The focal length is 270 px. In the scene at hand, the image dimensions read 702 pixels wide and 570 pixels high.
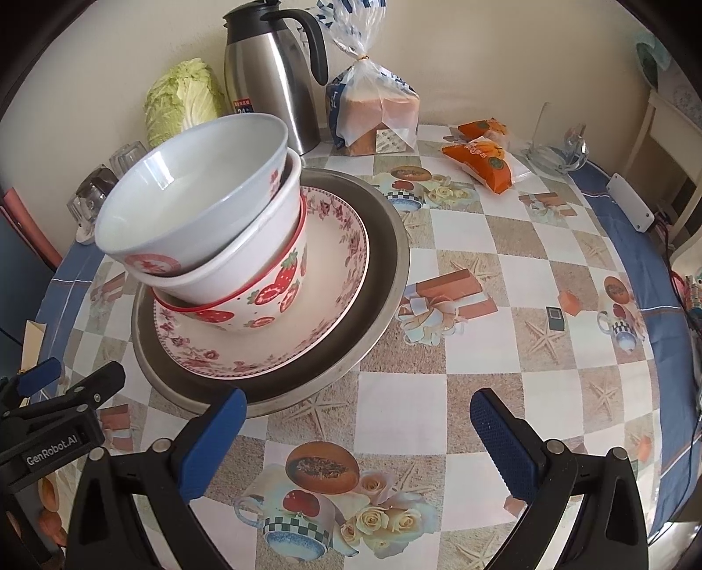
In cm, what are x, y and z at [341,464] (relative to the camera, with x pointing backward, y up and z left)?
(-16.5, -10.8, 1.0)

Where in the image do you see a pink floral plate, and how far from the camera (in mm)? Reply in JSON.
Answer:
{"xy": [338, 272], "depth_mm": 198}

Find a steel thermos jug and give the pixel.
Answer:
(272, 75)

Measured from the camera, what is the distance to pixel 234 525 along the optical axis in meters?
0.14

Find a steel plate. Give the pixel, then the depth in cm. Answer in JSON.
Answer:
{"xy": [386, 272], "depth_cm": 16.7}

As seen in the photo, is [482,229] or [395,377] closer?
[395,377]

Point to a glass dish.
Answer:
(553,154)

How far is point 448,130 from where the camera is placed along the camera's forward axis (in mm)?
379

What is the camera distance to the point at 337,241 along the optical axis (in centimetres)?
21.0

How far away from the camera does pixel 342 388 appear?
0.19m

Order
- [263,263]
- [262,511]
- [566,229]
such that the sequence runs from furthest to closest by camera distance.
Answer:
[566,229], [262,511], [263,263]

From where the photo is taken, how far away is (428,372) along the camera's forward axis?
0.635 ft

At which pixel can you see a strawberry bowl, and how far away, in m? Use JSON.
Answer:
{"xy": [272, 298], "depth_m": 0.145}

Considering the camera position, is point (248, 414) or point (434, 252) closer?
point (248, 414)

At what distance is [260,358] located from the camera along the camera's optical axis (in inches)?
6.45

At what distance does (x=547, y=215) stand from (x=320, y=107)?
0.41 m

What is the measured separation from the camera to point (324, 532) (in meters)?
0.14

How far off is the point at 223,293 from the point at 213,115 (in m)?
0.38

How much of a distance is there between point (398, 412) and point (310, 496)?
0.09 m

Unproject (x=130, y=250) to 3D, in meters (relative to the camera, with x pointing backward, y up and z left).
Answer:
(-0.073, 0.022, 0.084)

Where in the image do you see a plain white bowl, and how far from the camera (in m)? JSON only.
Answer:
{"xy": [263, 246], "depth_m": 0.116}

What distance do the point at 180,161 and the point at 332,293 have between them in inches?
5.62

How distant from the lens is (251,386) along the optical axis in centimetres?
13.6
